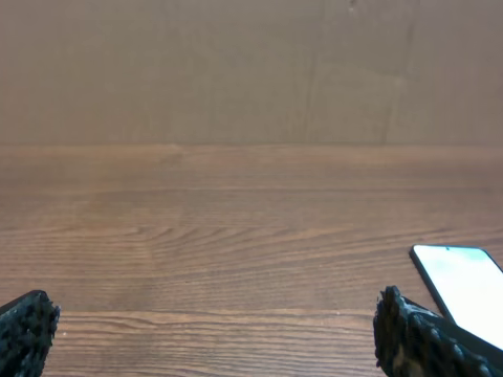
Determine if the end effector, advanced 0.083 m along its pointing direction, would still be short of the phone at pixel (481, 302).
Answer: yes
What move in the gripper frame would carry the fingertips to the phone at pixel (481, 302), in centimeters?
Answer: right: 23.1 cm / down: 14.8 cm / forward: 15.3 cm
